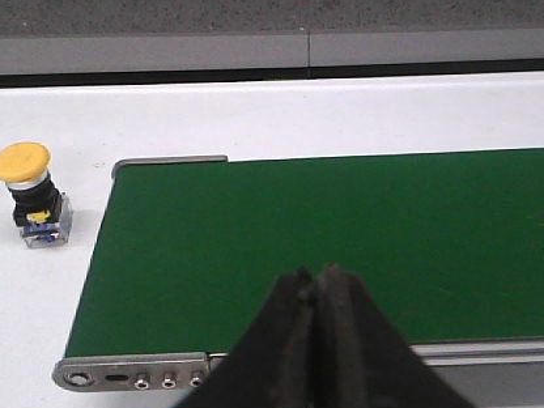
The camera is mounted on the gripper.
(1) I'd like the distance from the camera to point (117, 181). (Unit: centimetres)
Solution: Around 44.1 cm.
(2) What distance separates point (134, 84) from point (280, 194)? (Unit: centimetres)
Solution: Around 28.1 cm.
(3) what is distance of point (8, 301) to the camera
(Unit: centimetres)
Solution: Around 46.6 cm.
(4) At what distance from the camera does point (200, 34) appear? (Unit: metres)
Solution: Around 0.596 m.
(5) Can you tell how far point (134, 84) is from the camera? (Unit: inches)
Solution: Around 25.1 in.
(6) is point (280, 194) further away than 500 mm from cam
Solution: Nope.
